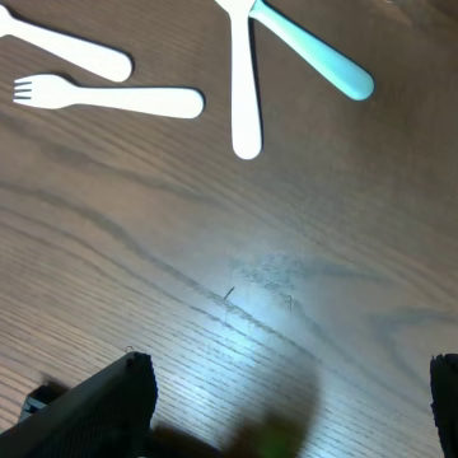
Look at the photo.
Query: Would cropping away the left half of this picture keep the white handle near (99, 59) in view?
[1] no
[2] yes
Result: 1
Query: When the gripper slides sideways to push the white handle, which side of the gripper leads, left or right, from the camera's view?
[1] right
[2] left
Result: 2
